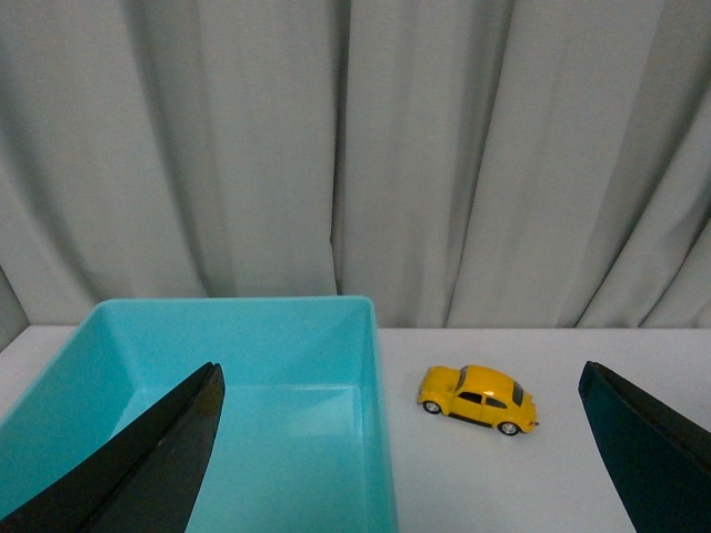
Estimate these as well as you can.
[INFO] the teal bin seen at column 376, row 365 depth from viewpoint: 13in
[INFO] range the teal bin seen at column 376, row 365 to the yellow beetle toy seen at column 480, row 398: 5in
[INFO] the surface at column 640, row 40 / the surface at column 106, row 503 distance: 17in
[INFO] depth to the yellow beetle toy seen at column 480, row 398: 15in
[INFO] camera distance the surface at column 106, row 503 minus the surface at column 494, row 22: -11in
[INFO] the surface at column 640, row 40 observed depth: 13in
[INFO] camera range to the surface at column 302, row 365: 17in
